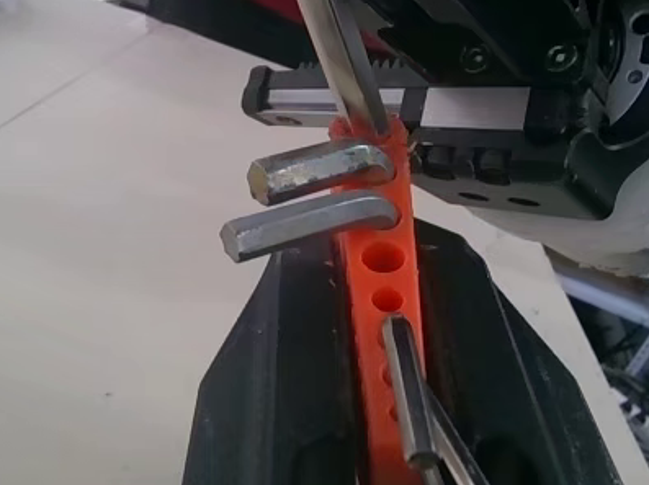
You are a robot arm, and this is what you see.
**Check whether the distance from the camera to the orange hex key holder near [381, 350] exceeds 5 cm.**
yes

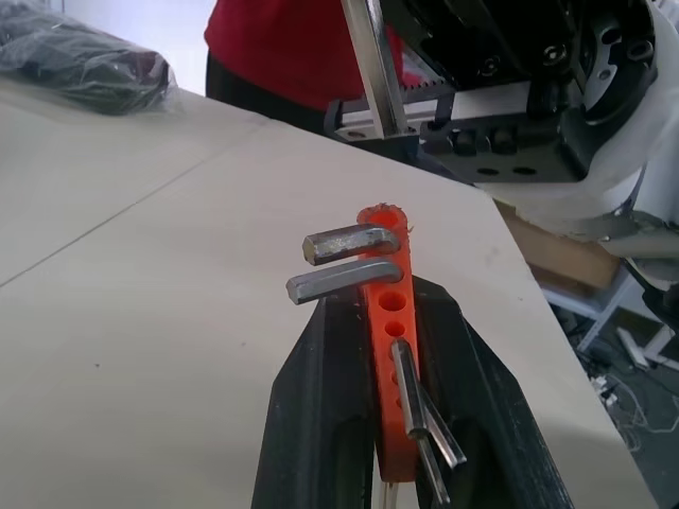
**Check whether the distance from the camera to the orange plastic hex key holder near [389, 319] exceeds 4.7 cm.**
yes

